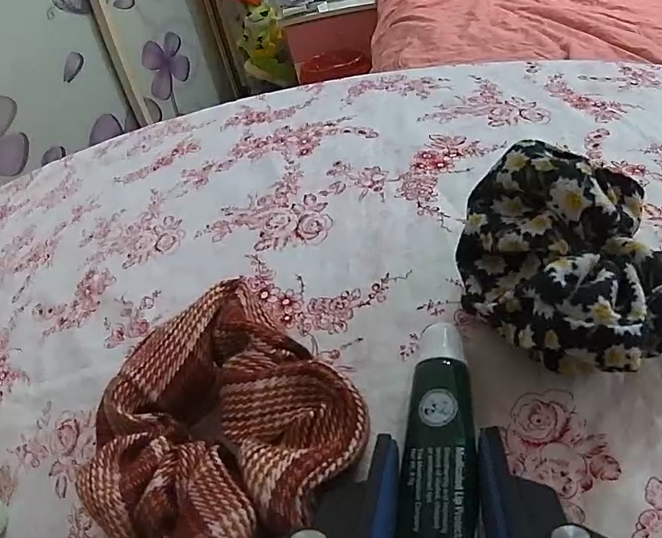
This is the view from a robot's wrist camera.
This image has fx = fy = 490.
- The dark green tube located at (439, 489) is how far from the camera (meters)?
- The dark green tube located at (439, 489) appears at a camera distance of 0.106 m.
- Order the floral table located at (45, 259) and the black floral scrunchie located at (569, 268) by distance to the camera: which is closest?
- For the floral table located at (45, 259) versus the black floral scrunchie located at (569, 268), closer to the camera is the black floral scrunchie.
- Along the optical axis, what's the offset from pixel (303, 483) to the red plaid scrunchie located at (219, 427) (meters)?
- The distance from the camera to the red plaid scrunchie located at (219, 427) exceeds that to pixel (303, 483) by 0.032 m.
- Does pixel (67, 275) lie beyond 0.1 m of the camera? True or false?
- True.
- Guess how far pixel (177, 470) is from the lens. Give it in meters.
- Pixel (177, 470) sits 0.110 m from the camera.
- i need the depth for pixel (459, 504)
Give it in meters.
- Looking through the camera, pixel (459, 504) is about 0.102 m away.
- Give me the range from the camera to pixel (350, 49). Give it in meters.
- Pixel (350, 49) appears at a camera distance of 1.901 m.
